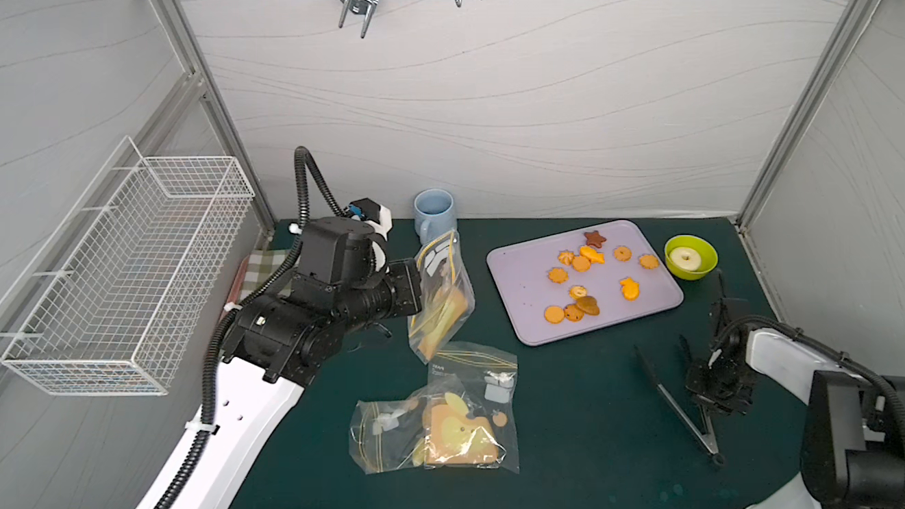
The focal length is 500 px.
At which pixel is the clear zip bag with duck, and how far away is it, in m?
(440, 425), 0.861 m
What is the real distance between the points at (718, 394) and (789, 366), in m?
0.25
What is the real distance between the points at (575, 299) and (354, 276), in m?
0.67
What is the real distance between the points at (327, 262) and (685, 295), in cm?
83.9
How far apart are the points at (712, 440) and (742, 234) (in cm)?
60.8
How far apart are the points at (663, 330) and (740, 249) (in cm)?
34.9
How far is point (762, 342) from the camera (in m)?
0.67
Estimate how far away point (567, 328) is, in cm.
103.6
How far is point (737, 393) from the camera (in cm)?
84.5
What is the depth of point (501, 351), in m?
1.00
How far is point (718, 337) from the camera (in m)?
0.74
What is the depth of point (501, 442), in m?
0.87
